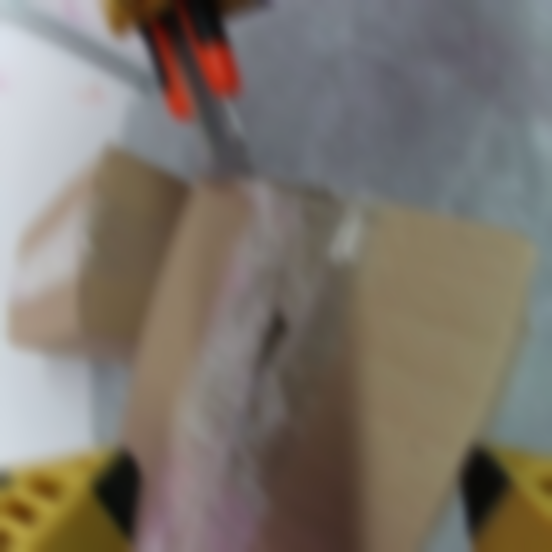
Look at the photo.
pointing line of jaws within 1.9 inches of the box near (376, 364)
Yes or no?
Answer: Yes.
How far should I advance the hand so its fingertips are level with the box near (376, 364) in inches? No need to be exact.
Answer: 1
